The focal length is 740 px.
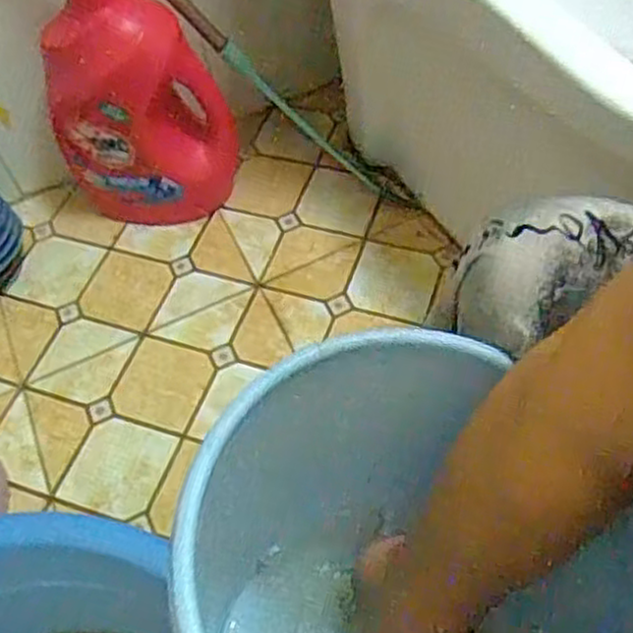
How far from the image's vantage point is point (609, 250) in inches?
14.29

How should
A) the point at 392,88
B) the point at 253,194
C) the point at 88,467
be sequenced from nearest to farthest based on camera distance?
the point at 88,467
the point at 392,88
the point at 253,194

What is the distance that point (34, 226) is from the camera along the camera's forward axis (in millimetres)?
1042

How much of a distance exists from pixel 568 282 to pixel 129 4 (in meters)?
0.632

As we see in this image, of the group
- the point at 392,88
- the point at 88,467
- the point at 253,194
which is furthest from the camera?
the point at 253,194

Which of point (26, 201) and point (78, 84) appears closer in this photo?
point (78, 84)

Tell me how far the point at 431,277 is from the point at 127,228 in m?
0.421

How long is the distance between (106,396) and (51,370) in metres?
0.083

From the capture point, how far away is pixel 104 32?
79.4 centimetres

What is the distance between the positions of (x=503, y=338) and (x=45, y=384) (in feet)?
2.169

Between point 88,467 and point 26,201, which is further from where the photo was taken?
point 26,201

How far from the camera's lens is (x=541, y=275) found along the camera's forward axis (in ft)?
1.200

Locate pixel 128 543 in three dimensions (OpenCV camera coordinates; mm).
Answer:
(-147, 176, 592)

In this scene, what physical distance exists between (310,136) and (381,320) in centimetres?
28.4

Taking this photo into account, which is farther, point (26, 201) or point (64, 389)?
point (26, 201)

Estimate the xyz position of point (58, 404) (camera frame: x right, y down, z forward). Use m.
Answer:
(-0.300, 0.102, 0.877)

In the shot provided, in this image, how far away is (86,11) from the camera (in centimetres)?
77.7

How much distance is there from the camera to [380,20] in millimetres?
857

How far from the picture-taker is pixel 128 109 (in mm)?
862

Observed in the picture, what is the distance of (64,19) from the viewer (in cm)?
77.1

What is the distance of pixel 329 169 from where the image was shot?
1.017 meters

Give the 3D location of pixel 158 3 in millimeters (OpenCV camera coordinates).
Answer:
(-178, -353, 828)

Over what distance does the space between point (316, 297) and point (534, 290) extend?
0.570 metres
